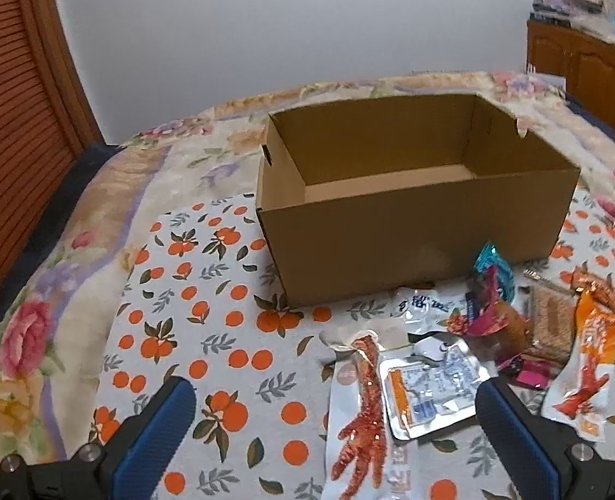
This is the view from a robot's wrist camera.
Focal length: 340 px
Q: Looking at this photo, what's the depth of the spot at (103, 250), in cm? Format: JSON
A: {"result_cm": 46.6}
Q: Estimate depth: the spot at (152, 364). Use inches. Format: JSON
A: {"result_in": 12.3}
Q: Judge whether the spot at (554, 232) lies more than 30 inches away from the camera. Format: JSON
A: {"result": false}
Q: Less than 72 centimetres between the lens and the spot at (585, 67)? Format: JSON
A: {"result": false}
